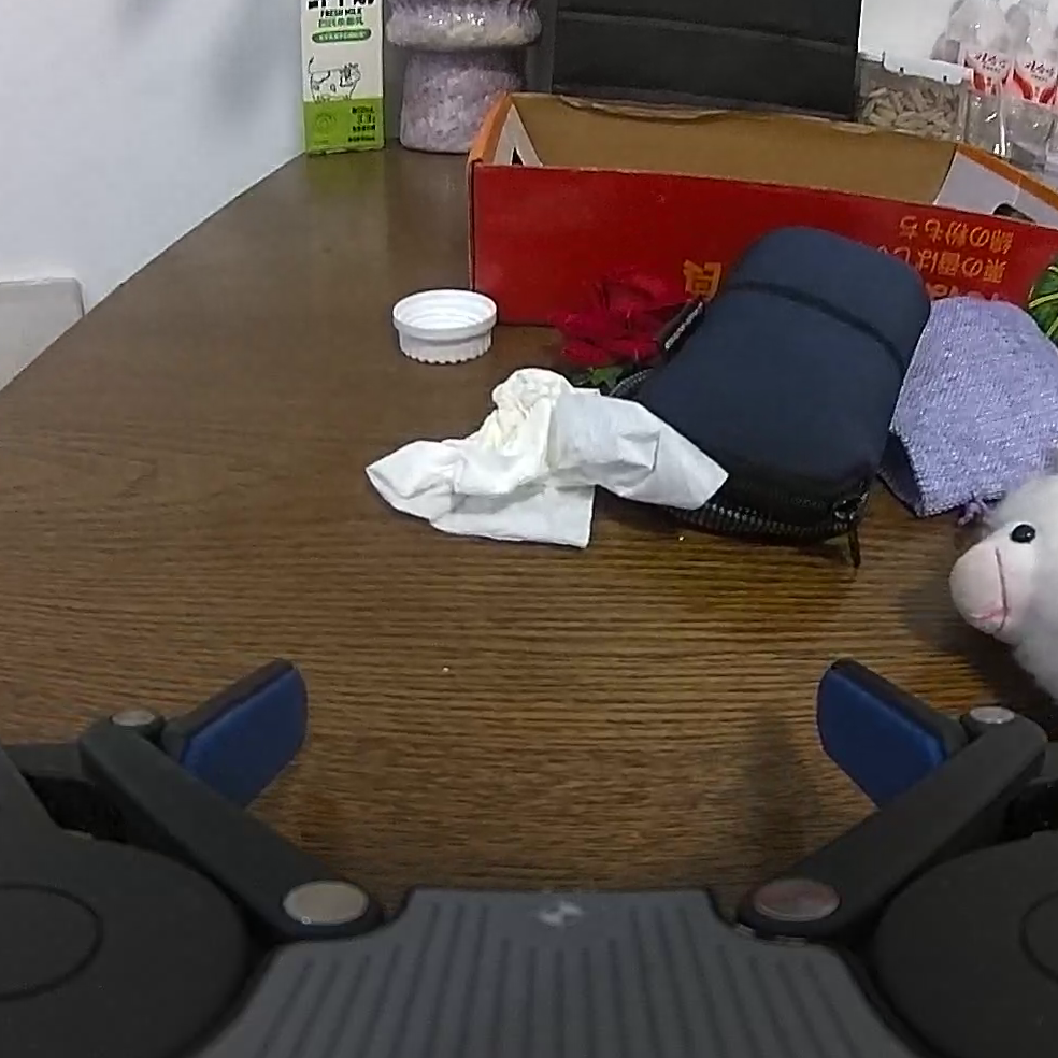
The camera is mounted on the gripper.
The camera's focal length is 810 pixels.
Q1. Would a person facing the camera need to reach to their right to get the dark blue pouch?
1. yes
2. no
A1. 2

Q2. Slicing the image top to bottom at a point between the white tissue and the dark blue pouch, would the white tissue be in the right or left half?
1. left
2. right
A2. 1

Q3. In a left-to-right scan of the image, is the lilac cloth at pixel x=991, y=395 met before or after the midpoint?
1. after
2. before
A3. 1

